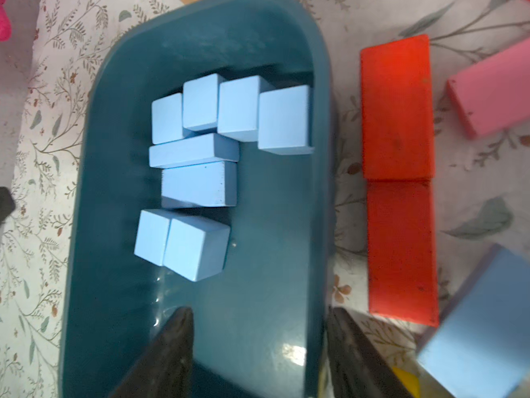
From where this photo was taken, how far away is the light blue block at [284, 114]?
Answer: Around 144 mm.
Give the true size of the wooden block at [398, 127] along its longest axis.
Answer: Around 59 mm.
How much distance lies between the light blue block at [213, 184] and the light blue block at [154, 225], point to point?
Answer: Around 50 mm.
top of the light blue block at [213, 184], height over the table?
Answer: Around 24 mm.
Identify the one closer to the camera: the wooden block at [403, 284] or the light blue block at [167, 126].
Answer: The wooden block.
